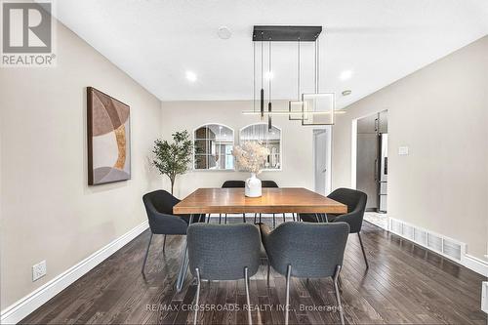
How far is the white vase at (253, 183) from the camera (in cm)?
227.9
